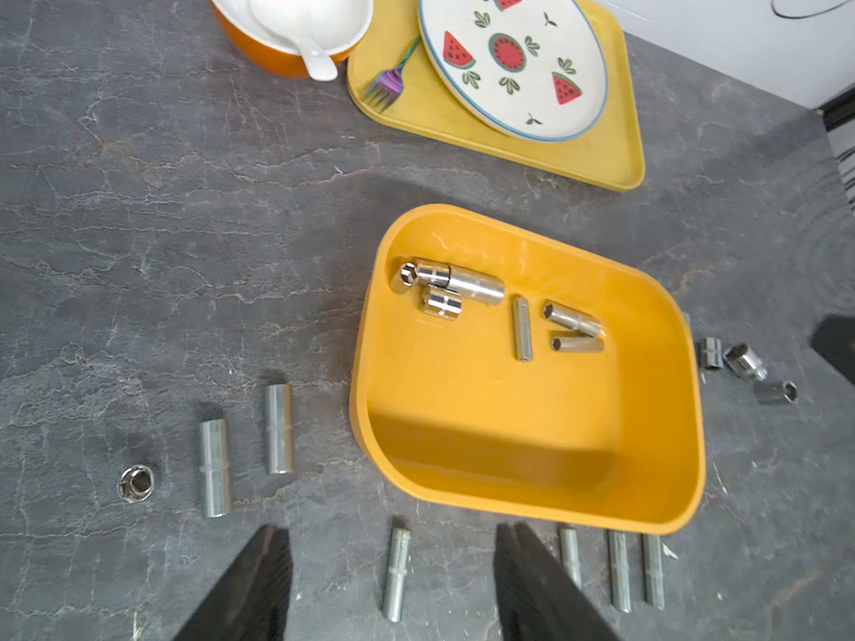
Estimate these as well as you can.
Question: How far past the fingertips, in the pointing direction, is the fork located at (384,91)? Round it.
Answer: ~33 cm

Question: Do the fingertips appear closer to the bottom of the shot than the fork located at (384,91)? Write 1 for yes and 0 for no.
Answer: 1

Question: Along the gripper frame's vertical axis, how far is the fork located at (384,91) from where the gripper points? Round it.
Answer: up by 6 cm

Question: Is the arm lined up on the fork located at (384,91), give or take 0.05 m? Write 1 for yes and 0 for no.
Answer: 0

